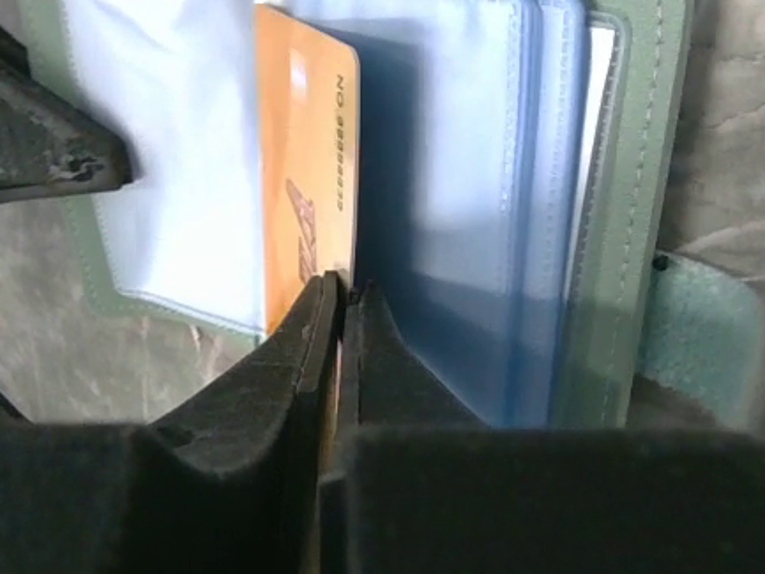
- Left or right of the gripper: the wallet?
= right
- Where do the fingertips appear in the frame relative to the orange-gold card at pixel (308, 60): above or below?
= below
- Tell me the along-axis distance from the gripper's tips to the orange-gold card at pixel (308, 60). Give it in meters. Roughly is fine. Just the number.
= 0.03
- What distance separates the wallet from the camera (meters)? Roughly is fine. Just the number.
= 0.12
